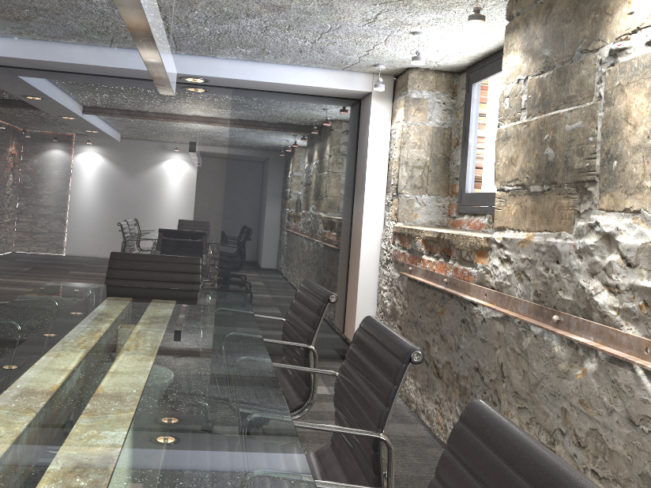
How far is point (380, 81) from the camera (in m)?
4.769
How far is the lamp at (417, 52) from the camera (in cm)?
389.5
